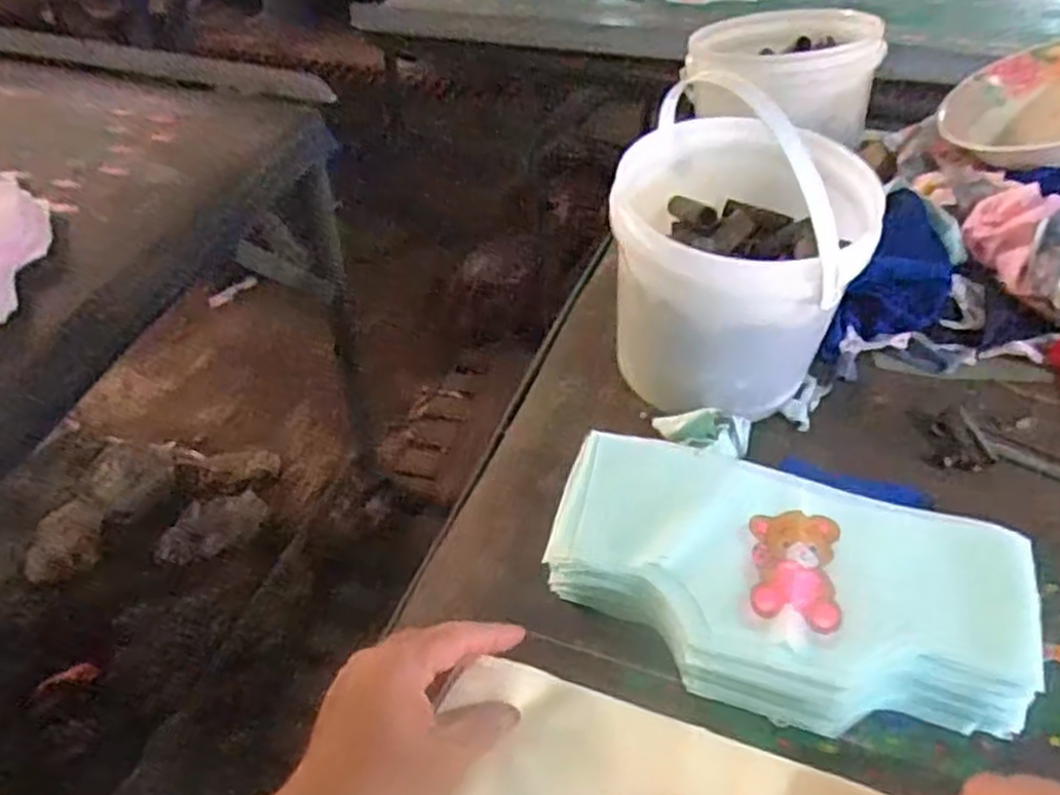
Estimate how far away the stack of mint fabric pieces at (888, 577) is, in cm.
50.7
